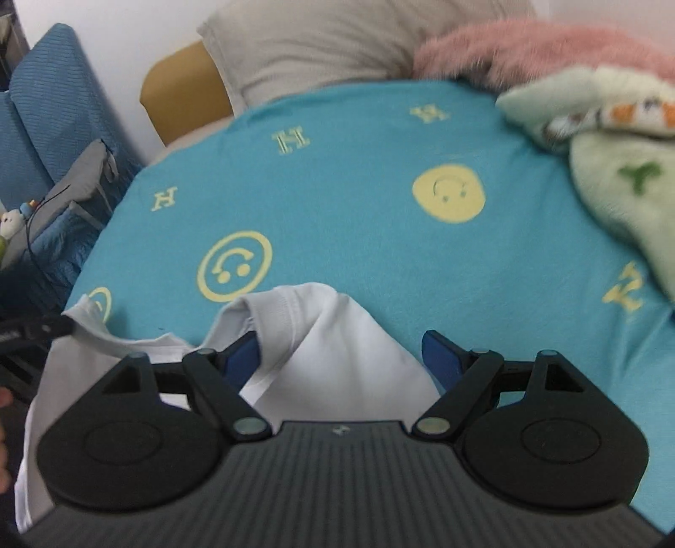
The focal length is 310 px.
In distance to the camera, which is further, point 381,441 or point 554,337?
point 554,337

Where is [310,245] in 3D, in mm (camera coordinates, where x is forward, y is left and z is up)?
(252, 26, 12)

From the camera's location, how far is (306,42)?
0.432 metres

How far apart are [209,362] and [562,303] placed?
0.698ft

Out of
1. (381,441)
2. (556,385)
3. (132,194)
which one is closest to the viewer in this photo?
(381,441)

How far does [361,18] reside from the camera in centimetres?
41.6

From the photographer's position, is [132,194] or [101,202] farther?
[101,202]

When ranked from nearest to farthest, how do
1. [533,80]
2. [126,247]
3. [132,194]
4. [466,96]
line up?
[533,80]
[126,247]
[466,96]
[132,194]

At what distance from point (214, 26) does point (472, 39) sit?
49.0 cm

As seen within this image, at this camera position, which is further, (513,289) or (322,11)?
(322,11)

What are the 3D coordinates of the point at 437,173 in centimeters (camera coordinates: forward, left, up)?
(28.4, -9.1, 8.4)

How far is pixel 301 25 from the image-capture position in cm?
42.4

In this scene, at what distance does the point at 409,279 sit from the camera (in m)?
0.214

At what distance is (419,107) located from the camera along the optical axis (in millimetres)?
379

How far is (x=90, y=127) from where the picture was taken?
2.127 feet

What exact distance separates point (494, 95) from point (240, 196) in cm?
37.5

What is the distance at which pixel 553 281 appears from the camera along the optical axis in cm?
18.8

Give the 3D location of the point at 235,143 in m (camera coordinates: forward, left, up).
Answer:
(0.410, 0.153, 0.168)

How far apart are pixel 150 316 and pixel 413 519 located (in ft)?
0.911

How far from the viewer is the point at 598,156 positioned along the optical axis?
18.8 centimetres

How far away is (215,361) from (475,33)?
51.1 centimetres

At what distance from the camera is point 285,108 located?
0.428 m

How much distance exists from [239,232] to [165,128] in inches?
21.04
